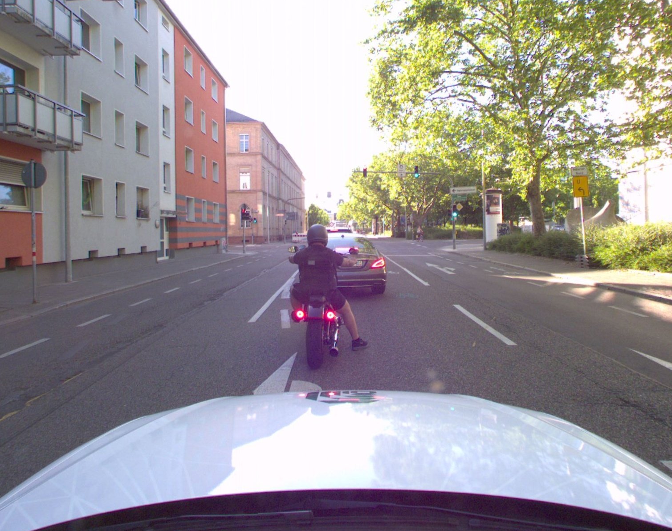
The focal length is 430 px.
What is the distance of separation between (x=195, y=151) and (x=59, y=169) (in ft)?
40.9

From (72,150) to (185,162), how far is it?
11.4 metres

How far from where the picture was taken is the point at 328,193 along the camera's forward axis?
51576mm

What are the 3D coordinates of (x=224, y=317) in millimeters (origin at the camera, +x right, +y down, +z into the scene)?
(-2005, 904, 7884)

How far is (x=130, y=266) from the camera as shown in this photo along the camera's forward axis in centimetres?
1778

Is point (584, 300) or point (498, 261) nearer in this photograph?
point (584, 300)

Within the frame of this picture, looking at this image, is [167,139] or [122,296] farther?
[167,139]

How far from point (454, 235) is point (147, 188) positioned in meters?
38.4

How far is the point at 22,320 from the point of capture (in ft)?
27.4

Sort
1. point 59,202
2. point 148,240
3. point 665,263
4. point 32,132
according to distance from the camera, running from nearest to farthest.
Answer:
point 32,132 < point 665,263 < point 59,202 < point 148,240

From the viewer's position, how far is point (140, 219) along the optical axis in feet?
59.8

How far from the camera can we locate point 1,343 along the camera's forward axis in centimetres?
663

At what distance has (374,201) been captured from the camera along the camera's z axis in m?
72.3

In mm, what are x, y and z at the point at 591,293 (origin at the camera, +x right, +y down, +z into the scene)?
(5935, 610, 10162)

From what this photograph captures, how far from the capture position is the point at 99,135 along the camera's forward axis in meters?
15.0

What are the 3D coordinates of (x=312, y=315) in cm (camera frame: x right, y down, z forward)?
(-26, 51, 474)

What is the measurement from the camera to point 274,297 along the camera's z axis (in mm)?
9901

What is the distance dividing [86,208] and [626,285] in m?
16.8

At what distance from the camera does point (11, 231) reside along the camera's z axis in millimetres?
11123

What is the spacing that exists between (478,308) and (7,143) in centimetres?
1199

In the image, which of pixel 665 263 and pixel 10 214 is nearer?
pixel 10 214

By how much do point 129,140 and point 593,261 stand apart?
17.9m

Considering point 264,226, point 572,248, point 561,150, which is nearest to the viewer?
point 572,248
